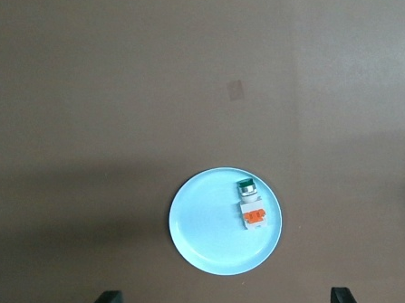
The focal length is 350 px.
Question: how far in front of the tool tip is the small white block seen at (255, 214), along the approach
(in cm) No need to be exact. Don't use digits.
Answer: thirty-nine centimetres

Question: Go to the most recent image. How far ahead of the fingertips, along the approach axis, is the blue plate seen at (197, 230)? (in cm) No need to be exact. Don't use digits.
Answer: forty-two centimetres

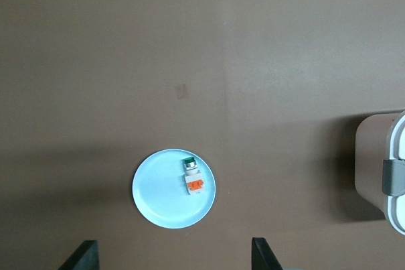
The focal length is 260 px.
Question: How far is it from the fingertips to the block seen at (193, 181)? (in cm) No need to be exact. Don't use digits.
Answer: thirty-nine centimetres

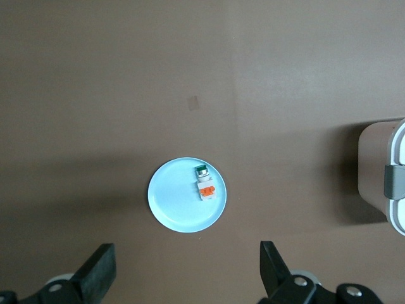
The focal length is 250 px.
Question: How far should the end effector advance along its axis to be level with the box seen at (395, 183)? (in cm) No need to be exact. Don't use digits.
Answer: twenty-seven centimetres

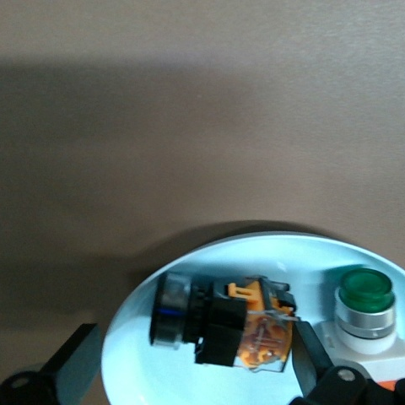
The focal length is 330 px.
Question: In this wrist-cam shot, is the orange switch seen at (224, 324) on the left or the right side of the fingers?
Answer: right

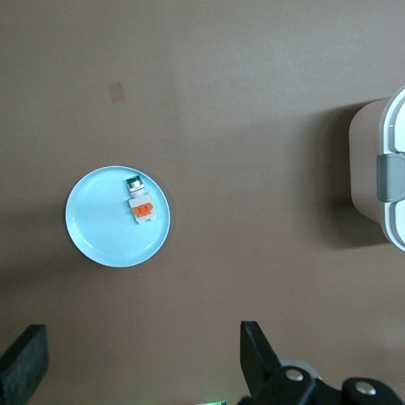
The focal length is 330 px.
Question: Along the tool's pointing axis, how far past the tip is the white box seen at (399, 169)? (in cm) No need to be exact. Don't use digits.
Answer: twenty-six centimetres

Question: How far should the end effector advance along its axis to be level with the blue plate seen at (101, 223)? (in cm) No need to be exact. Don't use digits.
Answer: forty-three centimetres

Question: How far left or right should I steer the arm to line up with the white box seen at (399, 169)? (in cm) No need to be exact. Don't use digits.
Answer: right thirty-one centimetres

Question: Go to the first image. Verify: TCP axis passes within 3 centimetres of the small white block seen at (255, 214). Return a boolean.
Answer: false

